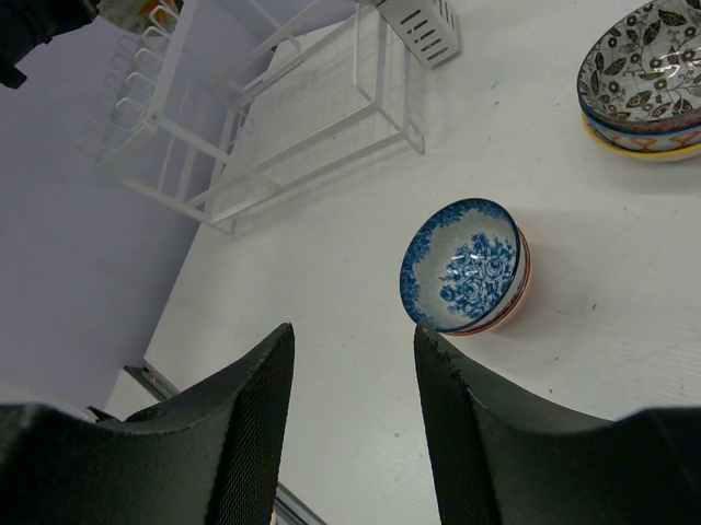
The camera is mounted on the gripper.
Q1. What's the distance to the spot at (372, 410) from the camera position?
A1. I'd estimate 44.7 centimetres.

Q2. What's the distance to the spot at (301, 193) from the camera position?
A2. I'd estimate 65.8 centimetres.

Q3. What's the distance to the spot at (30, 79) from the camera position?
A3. I'd estimate 66.6 centimetres.

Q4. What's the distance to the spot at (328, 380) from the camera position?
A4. I'd estimate 50.0 centimetres.

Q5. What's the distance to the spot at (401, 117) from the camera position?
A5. I'd estimate 56.6 centimetres.

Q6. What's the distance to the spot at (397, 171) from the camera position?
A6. I'd estimate 54.1 centimetres.

